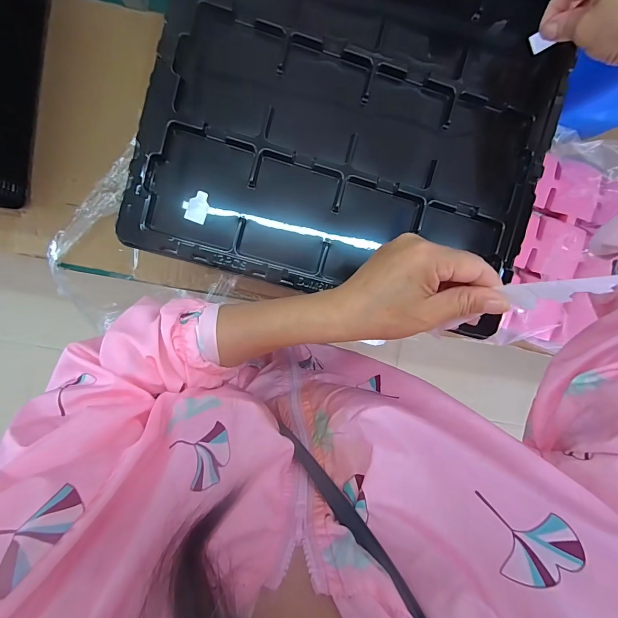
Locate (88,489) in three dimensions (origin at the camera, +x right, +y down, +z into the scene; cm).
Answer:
(-11.4, 9.3, 17.8)

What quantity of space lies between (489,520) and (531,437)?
128mm

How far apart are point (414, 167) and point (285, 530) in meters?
0.335

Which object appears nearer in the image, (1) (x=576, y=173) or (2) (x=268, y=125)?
(2) (x=268, y=125)

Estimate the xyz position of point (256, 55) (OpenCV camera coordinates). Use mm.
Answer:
(-49, -234, 317)

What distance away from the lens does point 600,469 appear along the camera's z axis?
19.5 cm

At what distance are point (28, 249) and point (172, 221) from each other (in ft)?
1.258

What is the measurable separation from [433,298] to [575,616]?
6.54 inches

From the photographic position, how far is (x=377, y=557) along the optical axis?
0.181 m

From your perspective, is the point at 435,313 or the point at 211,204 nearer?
the point at 435,313

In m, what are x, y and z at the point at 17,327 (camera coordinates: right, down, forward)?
(-1.208, 0.077, 1.424)

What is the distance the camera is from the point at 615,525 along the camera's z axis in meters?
0.162

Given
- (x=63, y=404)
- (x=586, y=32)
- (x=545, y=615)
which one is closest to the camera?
(x=545, y=615)

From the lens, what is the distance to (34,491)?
0.544 ft

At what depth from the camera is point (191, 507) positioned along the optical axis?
0.627ft

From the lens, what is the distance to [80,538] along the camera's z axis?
0.162m

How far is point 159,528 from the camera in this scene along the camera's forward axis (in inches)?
6.64

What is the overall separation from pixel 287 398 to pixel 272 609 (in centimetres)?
18.2

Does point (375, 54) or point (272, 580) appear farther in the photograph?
point (375, 54)

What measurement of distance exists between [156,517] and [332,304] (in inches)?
6.09

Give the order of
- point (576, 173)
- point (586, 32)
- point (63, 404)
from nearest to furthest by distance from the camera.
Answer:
point (63, 404), point (586, 32), point (576, 173)

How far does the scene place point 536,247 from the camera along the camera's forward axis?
57.4 cm

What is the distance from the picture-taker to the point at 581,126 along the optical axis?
23.06 inches
